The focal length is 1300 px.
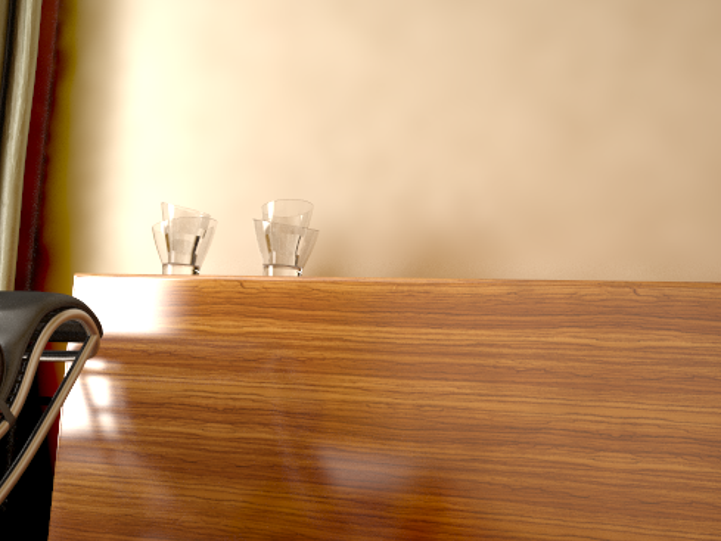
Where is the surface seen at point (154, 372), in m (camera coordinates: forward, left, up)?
(2.88, 0.46, -0.23)

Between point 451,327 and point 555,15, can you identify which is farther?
point 555,15

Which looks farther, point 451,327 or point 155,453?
point 155,453

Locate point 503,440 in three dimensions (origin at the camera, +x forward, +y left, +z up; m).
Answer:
(2.56, -0.27, -0.32)

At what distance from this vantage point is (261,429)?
276 cm

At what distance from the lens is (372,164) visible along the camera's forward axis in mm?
3233

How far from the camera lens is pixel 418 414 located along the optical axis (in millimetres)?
2632

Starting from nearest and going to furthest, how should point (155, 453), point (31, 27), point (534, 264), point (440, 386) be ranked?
point (440, 386) → point (155, 453) → point (534, 264) → point (31, 27)

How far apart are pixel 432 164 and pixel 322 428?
0.79 m

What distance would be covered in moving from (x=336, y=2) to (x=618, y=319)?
1.26 m

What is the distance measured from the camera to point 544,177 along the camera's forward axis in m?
3.06

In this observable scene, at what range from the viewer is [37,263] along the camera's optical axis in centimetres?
358

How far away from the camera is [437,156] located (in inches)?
125

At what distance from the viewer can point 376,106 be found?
3249 millimetres

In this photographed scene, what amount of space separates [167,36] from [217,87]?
0.23m

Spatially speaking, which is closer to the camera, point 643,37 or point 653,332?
point 653,332

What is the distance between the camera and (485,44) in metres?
3.16

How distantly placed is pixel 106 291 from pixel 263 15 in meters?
0.92

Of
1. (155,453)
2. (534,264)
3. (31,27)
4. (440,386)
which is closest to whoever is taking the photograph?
(440,386)

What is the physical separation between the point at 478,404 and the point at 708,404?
43 centimetres

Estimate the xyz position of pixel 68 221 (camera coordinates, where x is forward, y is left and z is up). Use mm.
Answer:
(3557, 808, 134)

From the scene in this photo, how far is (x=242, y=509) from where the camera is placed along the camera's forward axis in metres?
2.75

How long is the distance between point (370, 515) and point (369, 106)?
1088 mm
